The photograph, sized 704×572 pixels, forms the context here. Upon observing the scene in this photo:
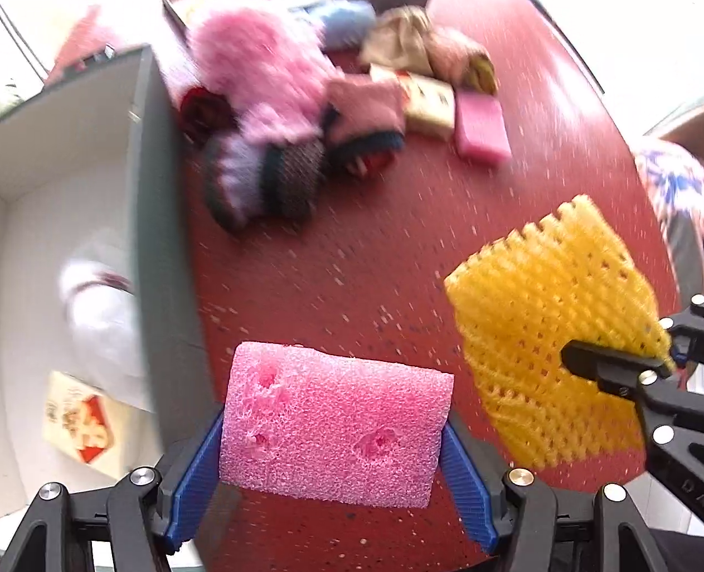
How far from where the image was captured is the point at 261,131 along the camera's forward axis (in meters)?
0.208

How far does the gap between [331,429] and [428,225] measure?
202mm

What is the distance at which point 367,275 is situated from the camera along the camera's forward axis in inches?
9.55

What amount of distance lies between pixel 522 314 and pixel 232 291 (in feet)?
0.586

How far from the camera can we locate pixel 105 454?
165 millimetres

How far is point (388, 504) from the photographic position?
3.47 inches

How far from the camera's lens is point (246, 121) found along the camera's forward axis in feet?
0.697

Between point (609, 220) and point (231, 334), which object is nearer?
point (231, 334)

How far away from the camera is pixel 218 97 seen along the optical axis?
8.70 inches

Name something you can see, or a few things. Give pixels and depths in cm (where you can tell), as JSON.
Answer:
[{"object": "small printed packet", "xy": [78, 422], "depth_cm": 16.8}, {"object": "pink foam block", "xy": [334, 422], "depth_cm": 9.3}, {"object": "red speckled worktop", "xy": [340, 282], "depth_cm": 23.8}, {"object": "grey box", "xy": [145, 204]}]

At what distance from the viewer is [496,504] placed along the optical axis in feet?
0.203

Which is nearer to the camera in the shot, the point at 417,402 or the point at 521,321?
the point at 417,402

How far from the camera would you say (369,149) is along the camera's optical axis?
8.86 inches

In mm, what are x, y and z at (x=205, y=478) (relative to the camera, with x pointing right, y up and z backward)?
(-40, -52, -77)

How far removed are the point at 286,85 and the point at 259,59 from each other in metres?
0.031

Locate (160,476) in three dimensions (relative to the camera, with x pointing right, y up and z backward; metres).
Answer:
(-0.047, -0.046, -0.065)

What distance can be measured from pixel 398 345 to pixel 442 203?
0.122 metres

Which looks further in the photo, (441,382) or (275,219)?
(275,219)
